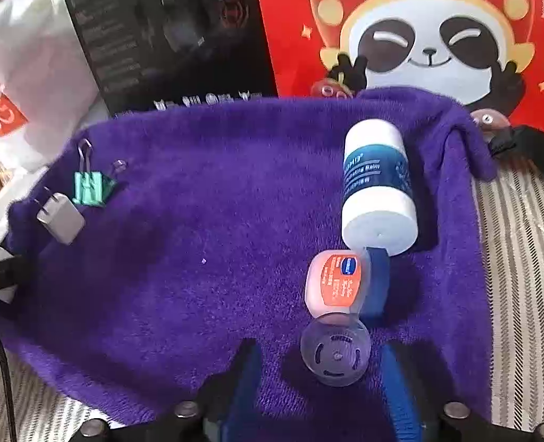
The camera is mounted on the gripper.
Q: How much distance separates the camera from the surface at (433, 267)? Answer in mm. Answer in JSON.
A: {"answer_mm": 144}
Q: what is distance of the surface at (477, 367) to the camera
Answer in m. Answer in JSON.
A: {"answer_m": 0.083}
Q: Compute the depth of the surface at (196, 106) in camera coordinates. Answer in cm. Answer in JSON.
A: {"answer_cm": 24.4}
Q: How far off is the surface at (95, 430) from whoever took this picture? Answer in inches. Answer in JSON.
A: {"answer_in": 2.5}
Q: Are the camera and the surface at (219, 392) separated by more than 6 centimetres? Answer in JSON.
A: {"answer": true}
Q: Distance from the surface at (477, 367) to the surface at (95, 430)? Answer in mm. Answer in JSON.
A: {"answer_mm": 117}
